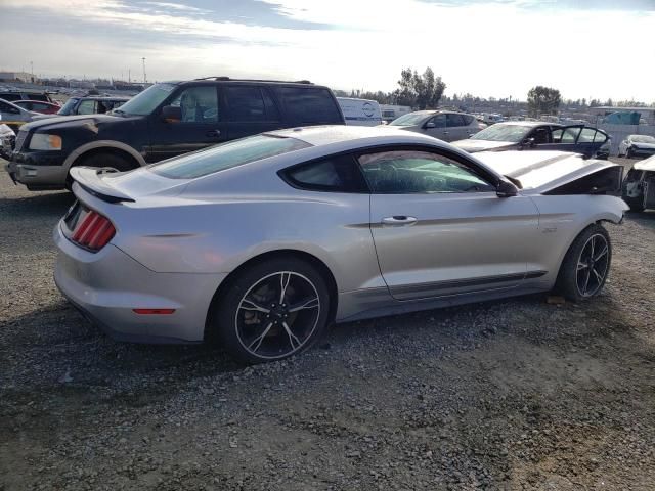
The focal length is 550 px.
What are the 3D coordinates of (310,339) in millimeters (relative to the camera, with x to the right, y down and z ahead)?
(-113, 627, 3666)

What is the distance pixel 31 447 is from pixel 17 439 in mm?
115

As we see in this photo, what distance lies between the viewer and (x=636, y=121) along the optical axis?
50.9 meters

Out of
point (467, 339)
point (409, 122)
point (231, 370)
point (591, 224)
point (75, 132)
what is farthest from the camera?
point (409, 122)

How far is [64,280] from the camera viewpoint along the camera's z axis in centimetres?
350

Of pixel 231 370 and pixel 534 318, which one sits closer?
pixel 231 370

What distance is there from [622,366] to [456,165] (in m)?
1.85

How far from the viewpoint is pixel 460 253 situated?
4070mm

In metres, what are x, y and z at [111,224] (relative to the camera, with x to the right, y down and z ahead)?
(-1.27, -0.12, 3.20)

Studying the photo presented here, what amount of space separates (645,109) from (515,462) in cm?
8031

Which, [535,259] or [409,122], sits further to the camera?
[409,122]

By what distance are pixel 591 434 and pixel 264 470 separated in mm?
1801

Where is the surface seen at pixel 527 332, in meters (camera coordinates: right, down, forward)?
(1.55, 0.68, 4.25)

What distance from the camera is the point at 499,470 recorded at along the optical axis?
8.80ft

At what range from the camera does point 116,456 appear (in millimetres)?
2621

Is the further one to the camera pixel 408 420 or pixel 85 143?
pixel 85 143

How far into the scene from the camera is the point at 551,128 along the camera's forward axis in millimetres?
12391

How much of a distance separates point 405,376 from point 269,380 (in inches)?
34.2

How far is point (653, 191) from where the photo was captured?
31.0 feet

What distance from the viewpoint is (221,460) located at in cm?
263

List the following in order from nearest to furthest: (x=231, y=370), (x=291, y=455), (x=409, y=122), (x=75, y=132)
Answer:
(x=291, y=455) < (x=231, y=370) < (x=75, y=132) < (x=409, y=122)

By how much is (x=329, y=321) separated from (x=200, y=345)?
0.90 m

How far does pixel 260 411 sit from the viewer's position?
120 inches
